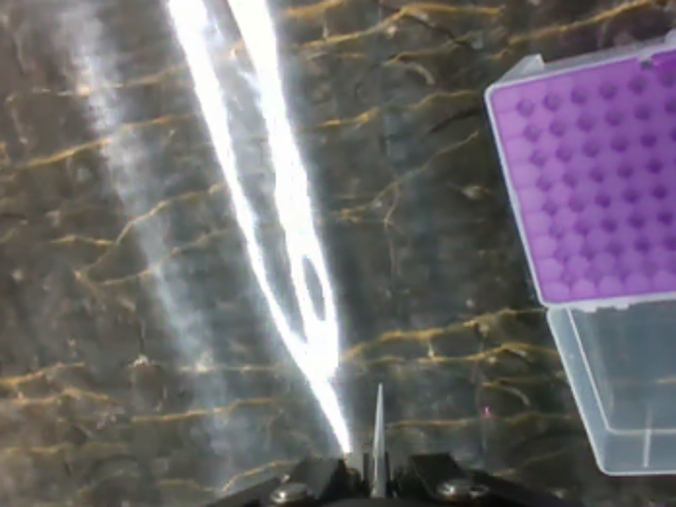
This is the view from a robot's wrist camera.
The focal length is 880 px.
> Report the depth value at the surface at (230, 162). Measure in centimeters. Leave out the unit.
38.9
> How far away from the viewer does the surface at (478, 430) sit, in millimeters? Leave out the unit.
397
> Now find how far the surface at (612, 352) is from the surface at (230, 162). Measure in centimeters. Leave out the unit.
18.2
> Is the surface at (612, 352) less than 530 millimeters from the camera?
yep
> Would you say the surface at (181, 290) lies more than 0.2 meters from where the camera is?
yep
